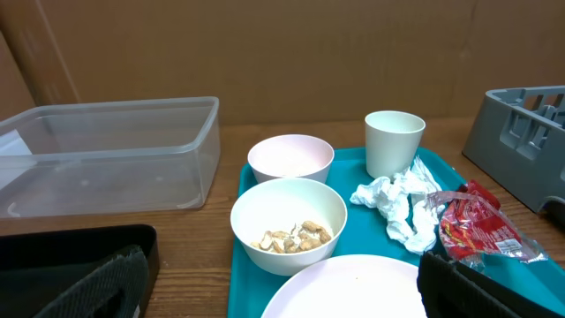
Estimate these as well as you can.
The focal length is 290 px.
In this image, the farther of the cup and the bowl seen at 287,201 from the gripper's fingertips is the cup.
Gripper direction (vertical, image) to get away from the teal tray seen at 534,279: up.
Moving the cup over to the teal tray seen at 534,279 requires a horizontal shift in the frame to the right.
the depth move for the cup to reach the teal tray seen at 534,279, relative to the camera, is closer
